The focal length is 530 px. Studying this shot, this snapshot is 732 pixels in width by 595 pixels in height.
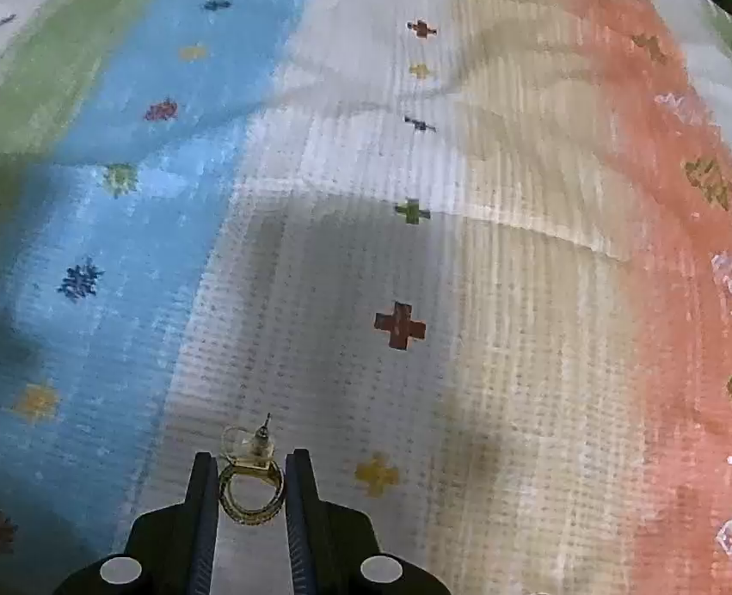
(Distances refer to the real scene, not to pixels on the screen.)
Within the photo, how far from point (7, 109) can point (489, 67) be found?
30.7 cm

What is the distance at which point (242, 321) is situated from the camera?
208mm

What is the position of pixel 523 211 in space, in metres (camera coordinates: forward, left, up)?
(0.245, -0.076, 0.041)

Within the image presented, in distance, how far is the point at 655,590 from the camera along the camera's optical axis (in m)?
0.170

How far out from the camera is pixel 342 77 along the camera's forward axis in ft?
0.942

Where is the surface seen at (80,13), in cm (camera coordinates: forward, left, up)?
(32.4, 20.6, 22.9)

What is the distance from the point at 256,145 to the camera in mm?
254

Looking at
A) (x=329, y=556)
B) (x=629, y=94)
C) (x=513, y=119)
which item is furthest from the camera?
(x=629, y=94)

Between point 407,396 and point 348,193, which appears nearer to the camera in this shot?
point 407,396

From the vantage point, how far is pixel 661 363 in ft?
0.713

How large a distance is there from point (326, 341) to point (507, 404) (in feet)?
0.249

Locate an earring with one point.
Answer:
[255, 444]

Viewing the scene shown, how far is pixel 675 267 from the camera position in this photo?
243 millimetres

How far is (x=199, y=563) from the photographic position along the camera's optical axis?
0.253ft

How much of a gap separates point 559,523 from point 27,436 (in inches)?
8.50

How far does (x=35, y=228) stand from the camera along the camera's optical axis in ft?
0.739

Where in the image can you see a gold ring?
[251, 496]
